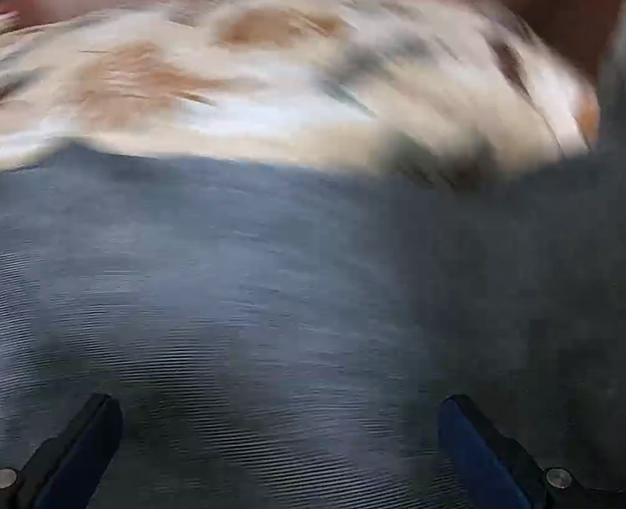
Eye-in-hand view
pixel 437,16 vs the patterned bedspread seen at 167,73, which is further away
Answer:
pixel 437,16
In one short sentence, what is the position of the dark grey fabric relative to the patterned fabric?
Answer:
The dark grey fabric lies next to the patterned fabric and appears to cover part of it.
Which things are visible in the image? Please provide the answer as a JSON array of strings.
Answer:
["dark grey fabric", "multicoloured patterned fabric", "two gripper fingers"]
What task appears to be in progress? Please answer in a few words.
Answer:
Possibly handling or spreading cloth
